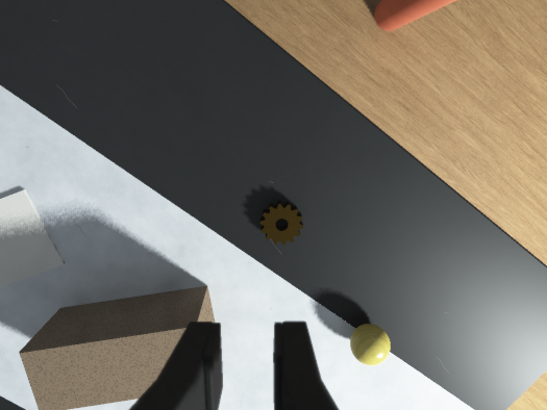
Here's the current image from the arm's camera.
What is the direct line distance between the box located at (108, 348) and the tile located at (6, 240)?
1: 154.5 centimeters 2: 34.4 centimeters 3: 16.2 centimeters 4: 72.9 centimeters
-> 3: 16.2 centimeters
How far is the gear located at (284, 230) located from the ball located at (370, 344)?
1: 24.2 centimeters 2: 39.5 centimeters 3: 64.5 centimeters 4: 14.8 centimeters
-> 4: 14.8 centimeters
How far is point (169, 34) away from point (299, 156)?
1: 28.3 centimeters 2: 16.9 centimeters
-> 2: 16.9 centimeters
